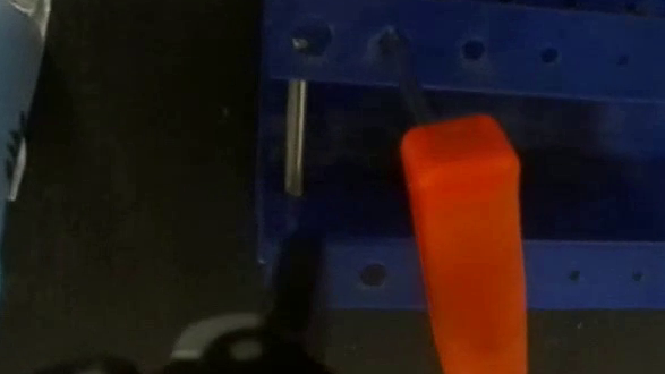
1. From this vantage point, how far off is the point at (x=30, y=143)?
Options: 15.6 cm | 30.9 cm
30.9 cm
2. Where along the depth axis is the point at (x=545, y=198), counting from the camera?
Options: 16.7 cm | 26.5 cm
26.5 cm
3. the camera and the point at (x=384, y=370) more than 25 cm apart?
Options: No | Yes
Yes
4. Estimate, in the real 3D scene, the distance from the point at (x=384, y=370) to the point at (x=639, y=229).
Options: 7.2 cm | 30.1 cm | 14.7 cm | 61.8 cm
14.7 cm
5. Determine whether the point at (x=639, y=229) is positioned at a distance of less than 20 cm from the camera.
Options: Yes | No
No
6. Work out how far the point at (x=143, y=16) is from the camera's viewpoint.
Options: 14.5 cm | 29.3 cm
29.3 cm
